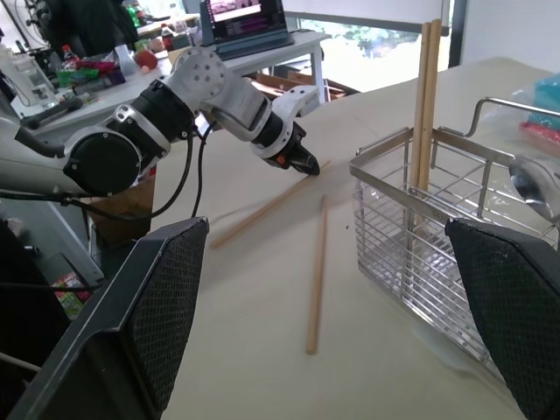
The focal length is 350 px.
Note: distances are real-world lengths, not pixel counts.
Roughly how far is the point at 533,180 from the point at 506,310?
6.30 inches

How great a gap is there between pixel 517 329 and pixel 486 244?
0.066ft

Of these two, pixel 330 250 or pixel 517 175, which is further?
pixel 330 250

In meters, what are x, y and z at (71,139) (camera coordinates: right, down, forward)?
(-0.196, -0.067, 0.328)

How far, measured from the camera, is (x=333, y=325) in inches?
12.60

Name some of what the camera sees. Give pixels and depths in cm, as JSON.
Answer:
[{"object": "metal spoon", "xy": [533, 189], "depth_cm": 19.6}]

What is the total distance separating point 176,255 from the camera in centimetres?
7.7

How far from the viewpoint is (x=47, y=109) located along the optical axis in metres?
1.124

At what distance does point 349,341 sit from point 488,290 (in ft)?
0.803

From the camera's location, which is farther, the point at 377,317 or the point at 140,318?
the point at 377,317

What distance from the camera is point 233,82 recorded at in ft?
1.255

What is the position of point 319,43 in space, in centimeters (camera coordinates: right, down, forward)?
(16.3, -61.1, 125.8)

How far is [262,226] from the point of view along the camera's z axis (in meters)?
0.459

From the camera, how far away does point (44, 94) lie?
49.64 inches

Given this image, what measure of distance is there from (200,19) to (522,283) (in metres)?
1.540

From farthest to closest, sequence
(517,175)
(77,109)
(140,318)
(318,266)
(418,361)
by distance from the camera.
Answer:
(77,109) → (318,266) → (418,361) → (517,175) → (140,318)

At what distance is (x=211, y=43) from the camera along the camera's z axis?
54.25 inches

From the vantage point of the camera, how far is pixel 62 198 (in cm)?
34.1
